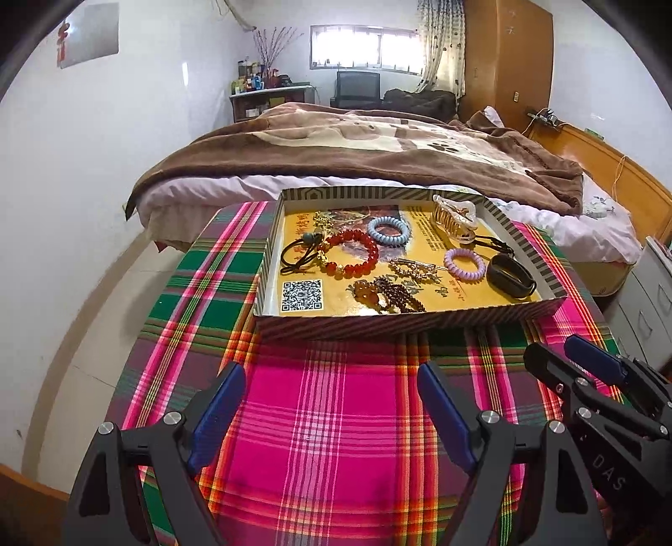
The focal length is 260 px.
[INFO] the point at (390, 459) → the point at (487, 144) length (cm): 162.8
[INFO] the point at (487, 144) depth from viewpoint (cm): 111.9
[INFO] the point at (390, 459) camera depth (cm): 14.5
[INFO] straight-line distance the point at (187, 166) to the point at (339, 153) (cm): 44.1
